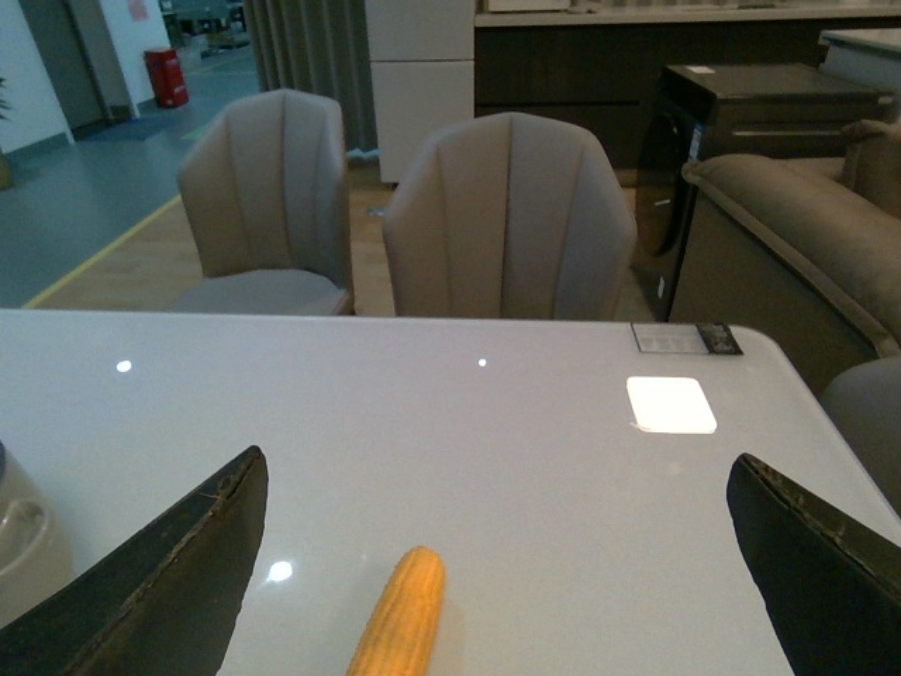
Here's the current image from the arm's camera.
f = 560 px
### is the corn at (401, 613) on the gripper's right side
(Y/N)
N.

### How far to go forward till I'm level with the corn at (401, 613) in centimeters? Number only.
15.7

### Measure how far the corn at (401, 613) sits above or below the gripper's centerline in the wrist view. [centimeters] Number only. Count up as positive.
-27.3

